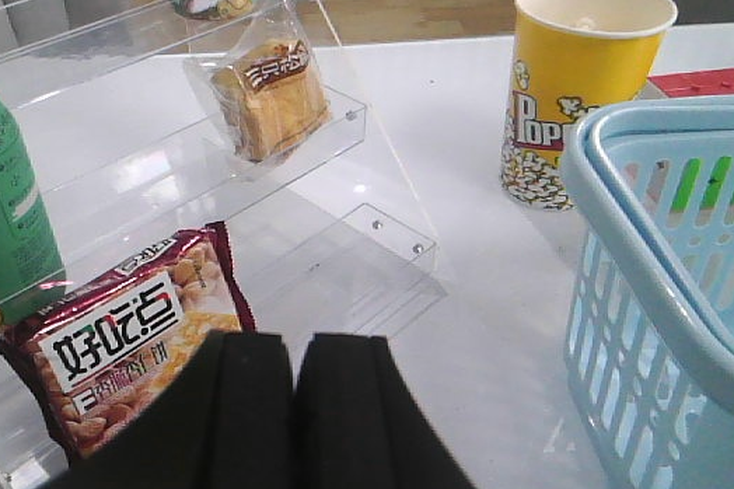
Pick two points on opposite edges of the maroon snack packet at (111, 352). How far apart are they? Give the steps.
Real size ≈ 13.3 cm
Endpoints: (36, 399), (233, 278)
Size in pixels = √((233 − 36)² + (399 − 278)²) = 231 px
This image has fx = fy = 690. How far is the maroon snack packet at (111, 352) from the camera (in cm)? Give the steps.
Depth = focal length × real size ÷ size in pixels = 690 × 13.3 ÷ 231 = 39.7 cm
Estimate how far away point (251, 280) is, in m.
0.566
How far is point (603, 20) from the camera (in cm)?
57.6
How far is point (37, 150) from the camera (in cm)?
73.2
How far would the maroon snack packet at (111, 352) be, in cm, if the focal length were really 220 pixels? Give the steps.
Depth = focal length × real size ÷ size in pixels = 220 × 13.3 ÷ 231 = 12.7 cm
